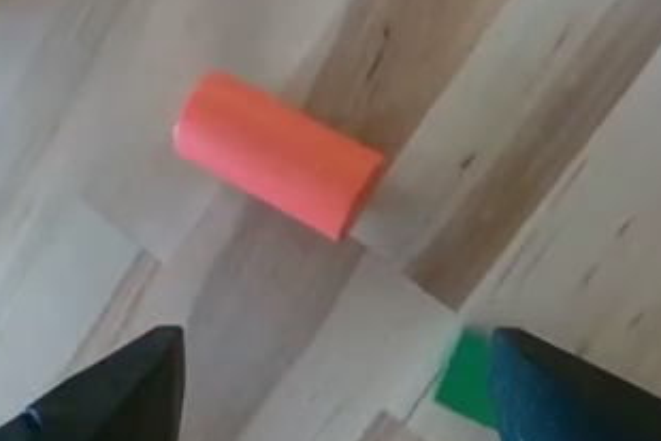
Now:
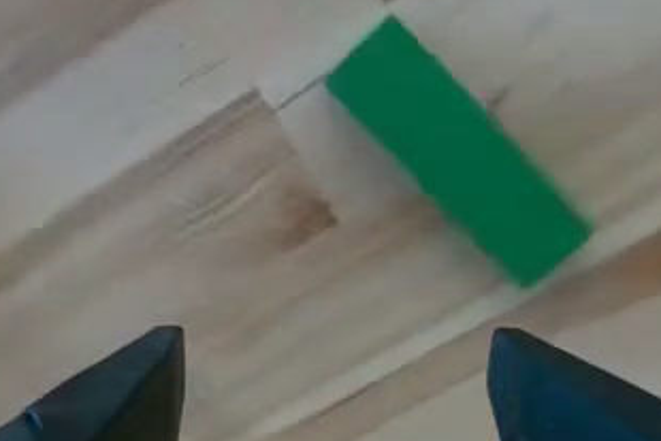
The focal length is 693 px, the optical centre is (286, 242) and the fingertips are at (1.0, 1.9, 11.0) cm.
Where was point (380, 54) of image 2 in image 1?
[468, 359]
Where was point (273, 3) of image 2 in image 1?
[369, 342]
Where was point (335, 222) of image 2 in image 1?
out of view
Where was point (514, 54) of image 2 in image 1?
[577, 308]
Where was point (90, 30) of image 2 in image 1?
[241, 414]
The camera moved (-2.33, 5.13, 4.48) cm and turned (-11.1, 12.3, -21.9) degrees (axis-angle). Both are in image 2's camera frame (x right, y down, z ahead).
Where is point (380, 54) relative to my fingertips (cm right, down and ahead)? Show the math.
Match in image 1: (468, 359)
Lens distortion: small
With the camera's turn undone = (468, 359) rotated by (11.1, -12.3, 21.9) degrees = (287, 254)
Shift in y = 254 - 54 = 200 px
Pixels from centre = 254 - 242 = 12 px
Depth = (focal length · move down - pixels from centre · move ahead) / shift = (693 · 5.13 - 12 · 4.48) / 200 = (3555.09 - 53.76) / 200 = 3501.33 / 200 = 17.5 cm
Right of the camera = (x - centre x) · depth / focal length = (380 - 286) · 17.5 / 693 = 2.4 cm
Down from the camera = (y - centre y) · depth / focal length = (54 - 242) · 17.5 / 693 = -4.7 cm
From the fingertips = (right, down, depth) - fingertips = (2.4, -4.7, 17.5) - (1.0, 1.9, 11.0) = (1.4, -6.6, 6.5) cm
Is that point where the fingertips would close? no
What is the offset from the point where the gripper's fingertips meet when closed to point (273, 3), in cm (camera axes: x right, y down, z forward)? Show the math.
Match in image 1: (369, 342)
Lens distortion: small
With the camera's turn undone = (369, 342) rotated by (11.1, -12.3, 21.9) degrees = (205, 205)
Shift in y = 205 - 3 = 202 px
Pixels from centre = 205 - 242 = -37 px
Depth = (focal length · move down - pixels from centre · move ahead) / shift = (693 · 5.13 - (-37) · 4.48) / 202 = (3555.09 - (-165.76)) / 202 = 3720.85 / 202 = 18.4 cm
Right of the camera = (x - centre x) · depth / focal length = (273 - 286) · 18.4 / 693 = -0.3 cm
Down from the camera = (y - centre y) · depth / focal length = (3 - 242) · 18.4 / 693 = -6.3 cm
From the fingertips = (right, down, depth) - fingertips = (-0.3, -6.3, 18.4) - (1.0, 1.9, 11.0) = (-1.3, -8.2, 7.4) cm
Is that point where the fingertips would close? no
